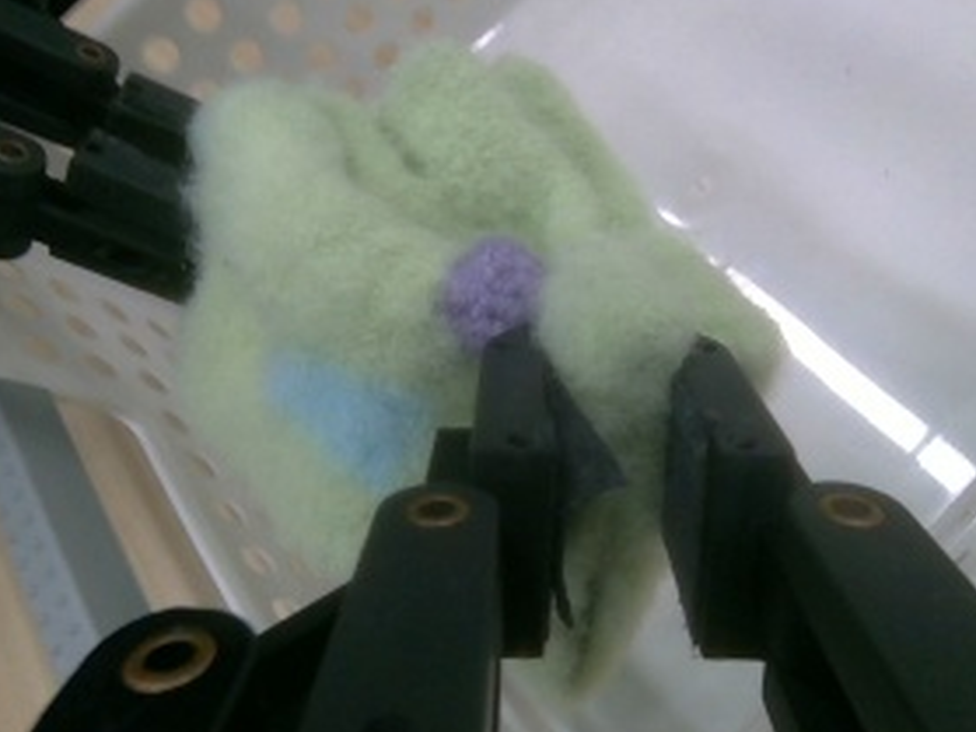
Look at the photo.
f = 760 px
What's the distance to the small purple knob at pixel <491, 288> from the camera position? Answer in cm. 9.5 cm
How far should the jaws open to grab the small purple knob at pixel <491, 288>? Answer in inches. 0.5 in
